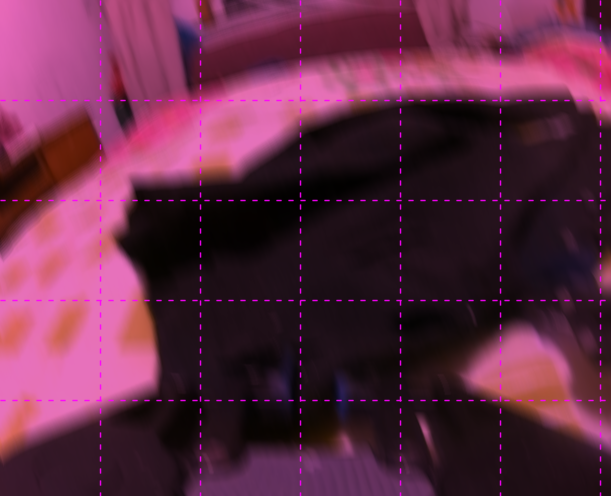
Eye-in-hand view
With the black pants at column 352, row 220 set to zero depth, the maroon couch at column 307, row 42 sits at 1559 mm.
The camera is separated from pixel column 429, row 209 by 228 mm.
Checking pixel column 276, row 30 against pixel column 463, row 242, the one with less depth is pixel column 463, row 242.
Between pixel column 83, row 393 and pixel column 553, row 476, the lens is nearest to pixel column 553, row 476.
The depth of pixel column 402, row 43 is 1725 mm.
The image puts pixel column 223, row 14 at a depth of 1906 mm.
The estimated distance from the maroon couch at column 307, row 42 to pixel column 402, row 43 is 588 mm.
